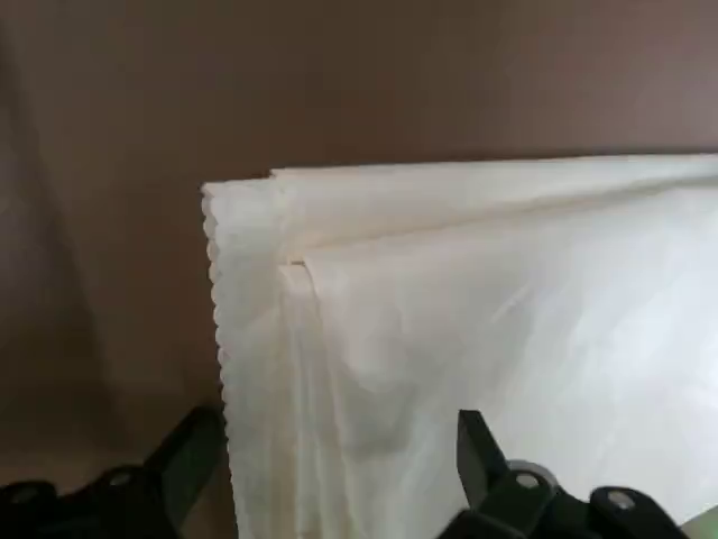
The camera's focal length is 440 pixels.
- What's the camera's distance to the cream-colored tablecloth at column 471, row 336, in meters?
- about 0.174m
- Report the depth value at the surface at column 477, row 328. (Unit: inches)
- about 6.9in
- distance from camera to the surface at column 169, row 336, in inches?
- about 5.3in
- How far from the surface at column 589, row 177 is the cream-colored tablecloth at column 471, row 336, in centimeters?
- about 8.8cm
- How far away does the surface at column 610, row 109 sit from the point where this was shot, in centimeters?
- about 19.0cm
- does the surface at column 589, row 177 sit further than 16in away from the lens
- no
